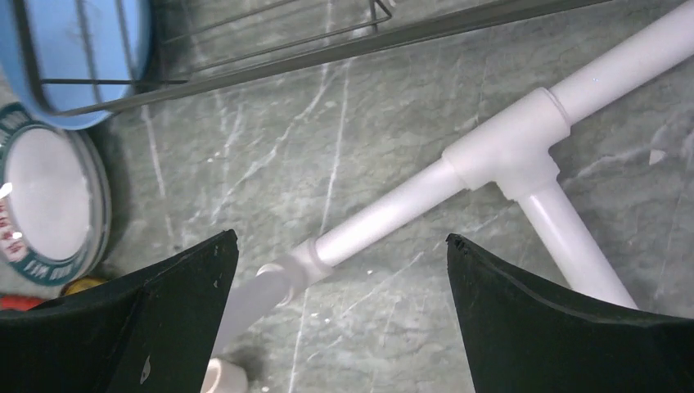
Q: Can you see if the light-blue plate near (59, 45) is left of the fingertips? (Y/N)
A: Y
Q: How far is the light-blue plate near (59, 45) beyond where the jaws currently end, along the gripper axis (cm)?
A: 25.5 cm
